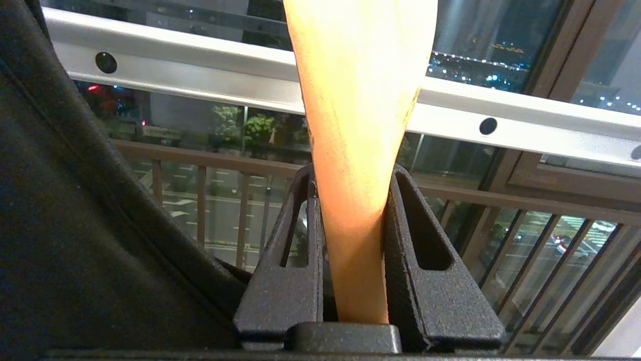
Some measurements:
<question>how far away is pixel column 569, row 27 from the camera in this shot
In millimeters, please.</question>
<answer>886 millimeters</answer>
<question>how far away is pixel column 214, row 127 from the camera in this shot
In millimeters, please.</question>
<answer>959 millimeters</answer>
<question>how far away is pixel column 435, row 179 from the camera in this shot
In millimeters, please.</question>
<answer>1087 millimeters</answer>
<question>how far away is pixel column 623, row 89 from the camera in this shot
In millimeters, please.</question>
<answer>969 millimeters</answer>
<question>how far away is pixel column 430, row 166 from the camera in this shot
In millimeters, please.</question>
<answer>1071 millimeters</answer>
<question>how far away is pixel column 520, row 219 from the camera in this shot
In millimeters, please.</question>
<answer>1100 millimeters</answer>
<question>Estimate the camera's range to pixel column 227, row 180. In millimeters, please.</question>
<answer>994 millimeters</answer>
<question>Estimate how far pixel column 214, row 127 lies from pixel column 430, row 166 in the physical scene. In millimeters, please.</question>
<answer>697 millimeters</answer>
